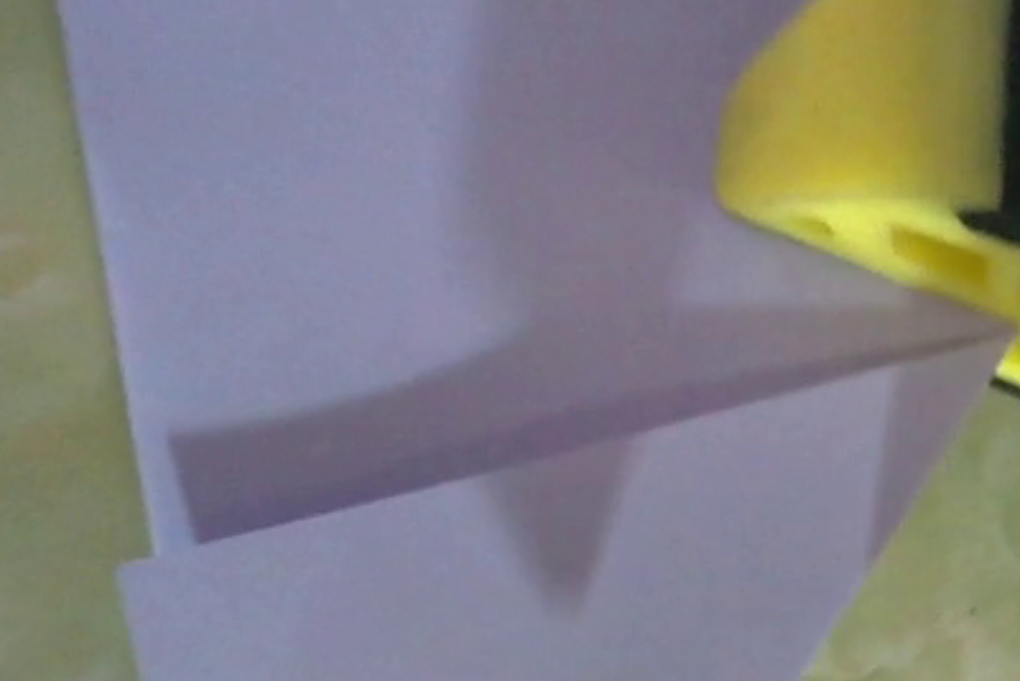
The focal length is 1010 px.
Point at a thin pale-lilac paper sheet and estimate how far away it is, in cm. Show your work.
Position in the image: (478, 618)
Edge pixels: (141, 481), (987, 380)
Apparent span = sqrt((987 - 141)^2 + (481 - 380)^2) = 852 px
True span: about 10.3 cm
Distance = focal length * true span / apparent span = 1010 * 10.3 / 852 = 12.2 cm
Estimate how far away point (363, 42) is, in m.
0.130
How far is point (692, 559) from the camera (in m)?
0.135
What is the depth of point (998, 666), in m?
0.160
